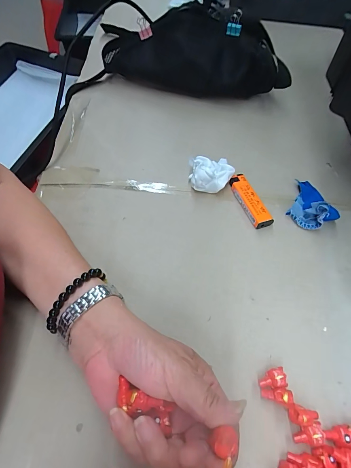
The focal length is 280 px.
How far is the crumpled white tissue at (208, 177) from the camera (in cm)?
36.0
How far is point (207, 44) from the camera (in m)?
0.397
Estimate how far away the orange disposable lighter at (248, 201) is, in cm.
35.3
